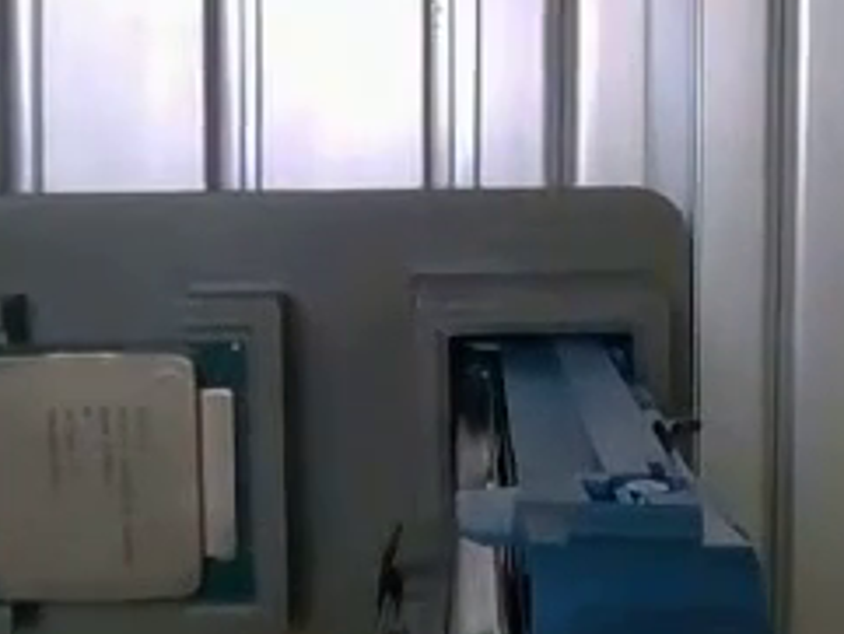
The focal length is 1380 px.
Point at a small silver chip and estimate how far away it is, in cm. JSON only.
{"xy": [89, 436], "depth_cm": 22.7}
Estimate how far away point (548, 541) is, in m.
0.103
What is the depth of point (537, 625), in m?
0.098
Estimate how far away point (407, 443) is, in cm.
24.1
